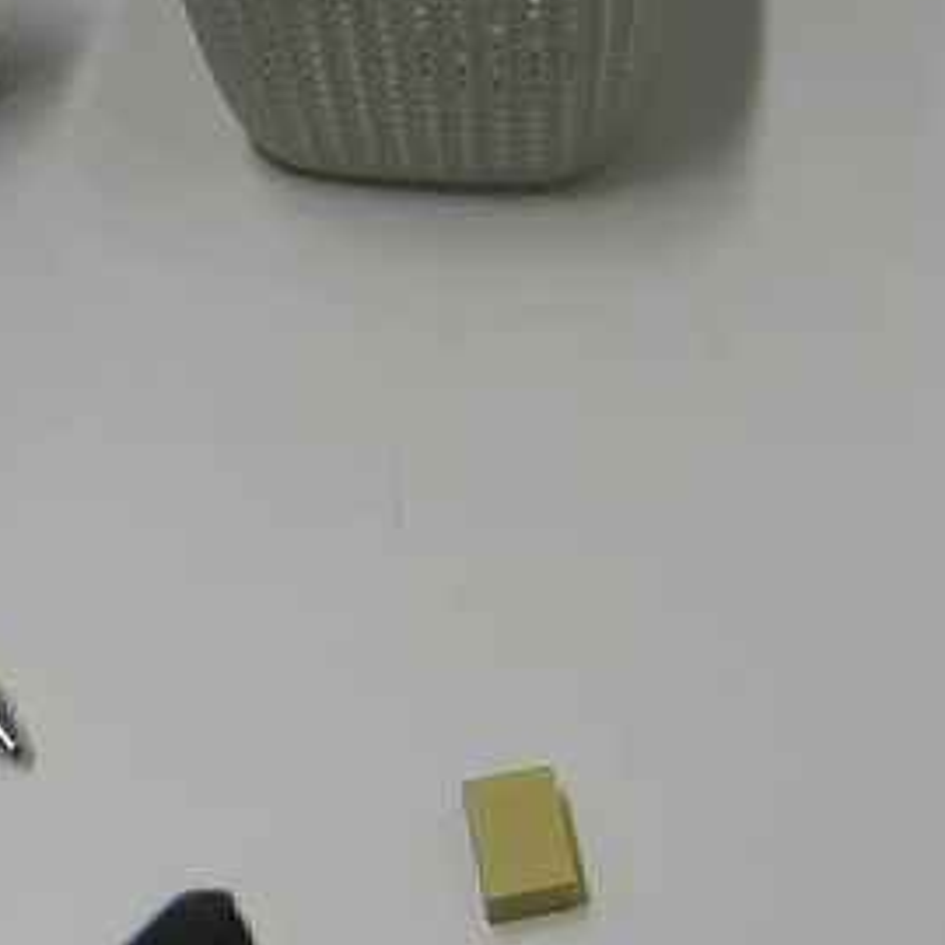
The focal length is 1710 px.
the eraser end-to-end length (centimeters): 3
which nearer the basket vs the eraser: eraser
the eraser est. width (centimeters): 2
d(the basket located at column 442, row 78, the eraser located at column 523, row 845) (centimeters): 24
